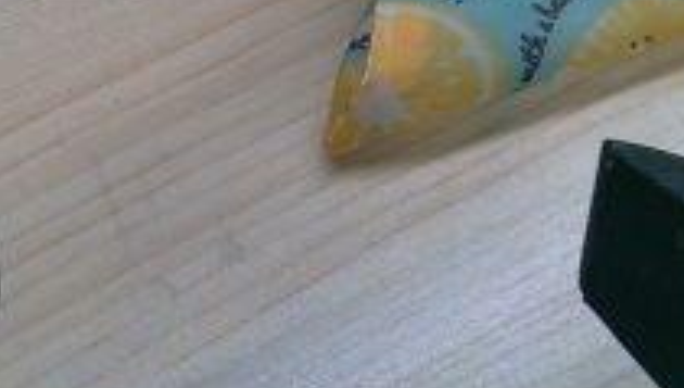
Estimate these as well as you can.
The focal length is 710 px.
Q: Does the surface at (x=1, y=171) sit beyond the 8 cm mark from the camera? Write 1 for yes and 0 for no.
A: 1
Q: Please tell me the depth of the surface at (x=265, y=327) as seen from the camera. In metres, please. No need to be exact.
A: About 0.15 m
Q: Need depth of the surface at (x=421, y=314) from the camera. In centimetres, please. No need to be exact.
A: About 15 cm
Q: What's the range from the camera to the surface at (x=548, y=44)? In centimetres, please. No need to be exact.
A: About 16 cm
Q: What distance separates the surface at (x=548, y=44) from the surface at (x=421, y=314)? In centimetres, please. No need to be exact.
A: About 6 cm
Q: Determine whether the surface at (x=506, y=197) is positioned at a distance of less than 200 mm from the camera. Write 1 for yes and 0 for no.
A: 1
